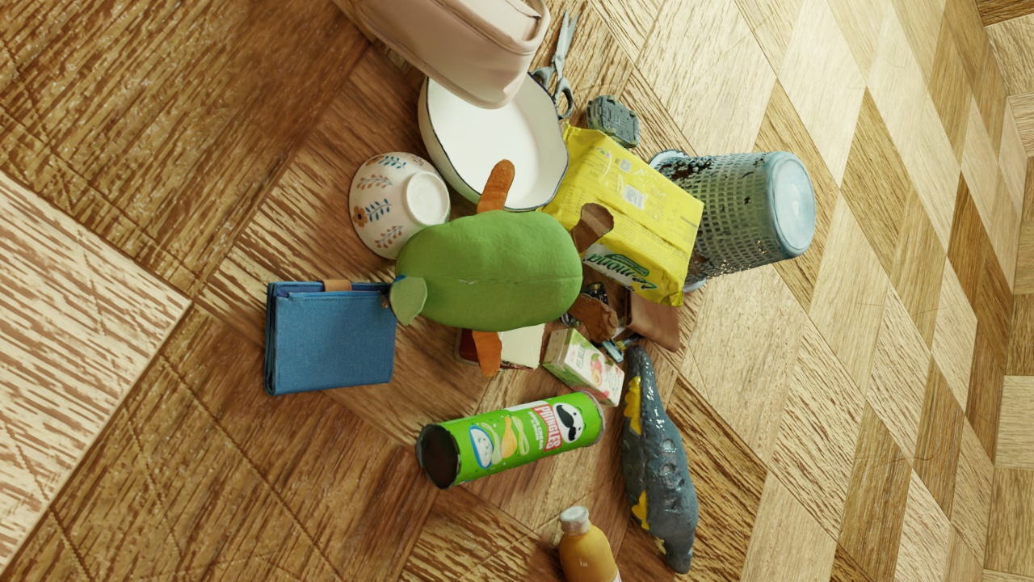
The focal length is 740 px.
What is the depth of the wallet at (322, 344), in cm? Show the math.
Edge pixels: (264, 339), (395, 339)
True size ≈ 12.5 cm
Apparent size = 395 - 264 = 131 px
Depth = focal length × true size / apparent size = 740 × 12.5 / 131 = 70.6 cm
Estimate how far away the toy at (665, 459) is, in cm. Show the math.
Edge pixels: (627, 349), (684, 574)
True size ≈ 32.3 cm
Apparent size = √((684 - 627)² + (574 - 349)²) = 232 px
Depth = focal length × true size / apparent size = 740 × 32.3 / 232 = 103.0 cm
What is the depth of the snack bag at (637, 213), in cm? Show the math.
Edge pixels: (567, 123), (680, 306)
True size ≈ 27.6 cm
Apparent size = √((680 - 567)² + (306 - 123)²) = 215 px
Depth = focal length × true size / apparent size = 740 × 27.6 / 215 = 95.0 cm
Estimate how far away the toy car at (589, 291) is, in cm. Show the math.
Edge pixels: (559, 321), (605, 288)
True size ≈ 7.4 cm
Apparent size = √((605 - 559)² + (321 - 288)²) = 57 px
Depth = focal length × true size / apparent size = 740 × 7.4 / 57 = 96.1 cm
